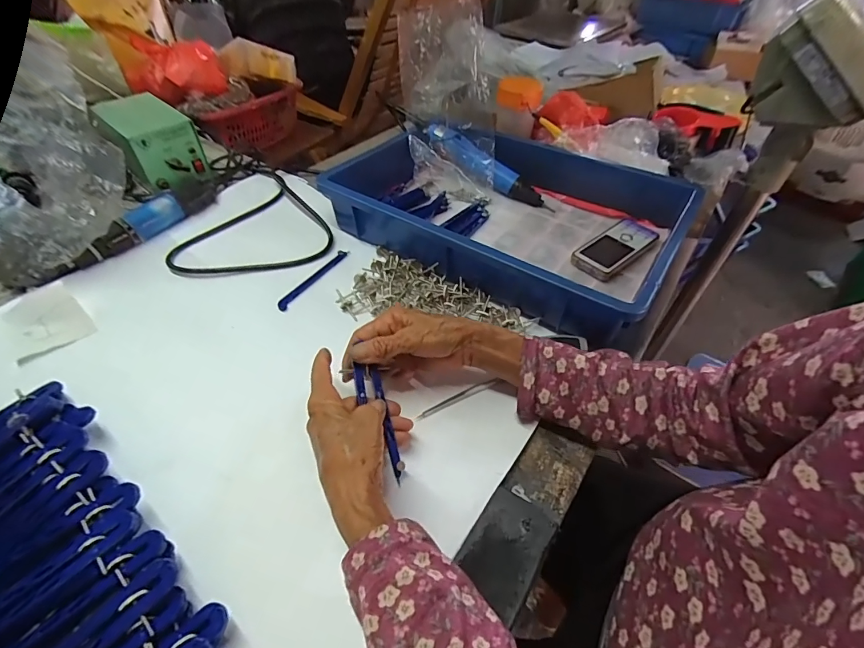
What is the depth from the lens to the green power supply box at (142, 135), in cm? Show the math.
Opposite edges: (102, 101), (173, 188)
True size parallel to the image plane ≈ 17.9 cm
Size in pixels = √((173 - 102)² + (188 - 101)²) = 112 px
Focal length ≈ 420 px
Depth = focal length · true size / size in pixels = 420 · 17.9 / 112 = 67.1 cm
